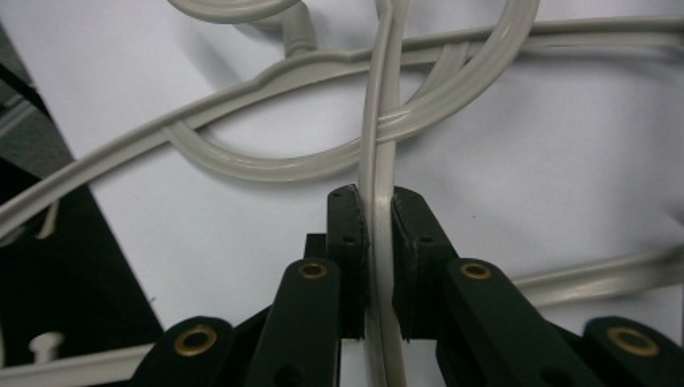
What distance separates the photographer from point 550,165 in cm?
11.8

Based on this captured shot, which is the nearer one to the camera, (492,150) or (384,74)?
(384,74)

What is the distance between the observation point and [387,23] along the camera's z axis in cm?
9.7

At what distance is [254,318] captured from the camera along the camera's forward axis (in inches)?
2.62

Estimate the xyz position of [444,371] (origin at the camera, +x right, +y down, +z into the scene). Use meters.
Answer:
(0.021, 0.037, 0.071)

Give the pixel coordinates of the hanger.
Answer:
(379,121)

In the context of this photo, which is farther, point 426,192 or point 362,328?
point 426,192

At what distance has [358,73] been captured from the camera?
0.141 m

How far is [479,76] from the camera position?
89 millimetres

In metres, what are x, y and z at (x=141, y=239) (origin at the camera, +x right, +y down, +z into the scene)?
(-0.080, 0.019, 0.140)

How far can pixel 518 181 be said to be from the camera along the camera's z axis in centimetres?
11.8

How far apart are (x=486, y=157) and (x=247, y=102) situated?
9.5 cm

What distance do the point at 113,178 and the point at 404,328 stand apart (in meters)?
0.138

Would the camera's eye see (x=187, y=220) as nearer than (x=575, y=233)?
No

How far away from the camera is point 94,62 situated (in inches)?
6.81

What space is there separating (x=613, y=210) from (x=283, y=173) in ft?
0.365

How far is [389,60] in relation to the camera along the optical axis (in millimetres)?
97

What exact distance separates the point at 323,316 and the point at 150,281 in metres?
0.104
